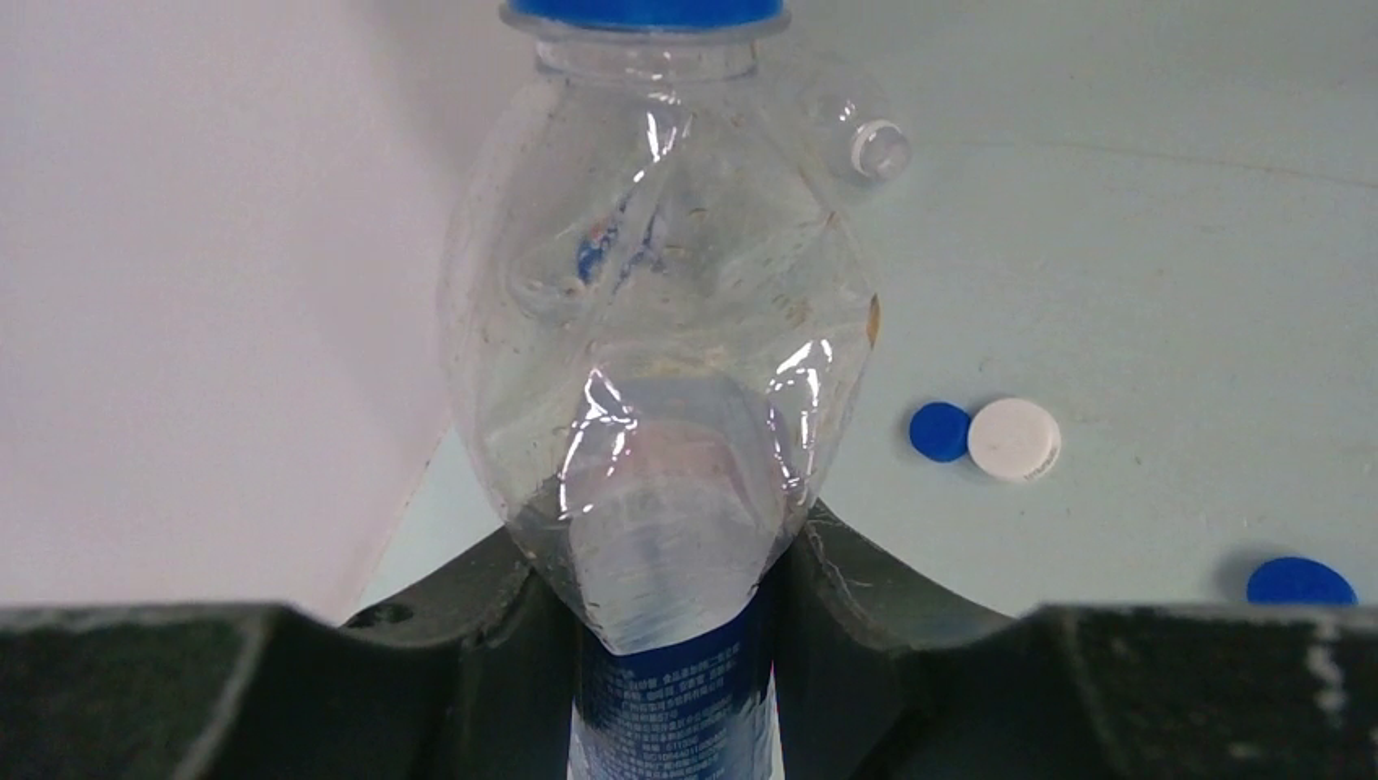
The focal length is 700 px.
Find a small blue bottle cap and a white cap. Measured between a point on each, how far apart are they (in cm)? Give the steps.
Small blue bottle cap: at (940, 423), depth ≈ 35.4 cm
White cap: at (1016, 434), depth ≈ 32.5 cm
Gap in the image plane ≈ 2.6 cm
Depth gap = 35.4 - 32.5 = 2.9 cm
Distance = sqrt(gap in the image plane^2 + depth gap^2) = sqrt(2.6^2 + 2.9^2) = 3.9 cm
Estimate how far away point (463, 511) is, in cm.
65.4
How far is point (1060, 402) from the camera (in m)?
0.326
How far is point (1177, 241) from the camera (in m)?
0.311
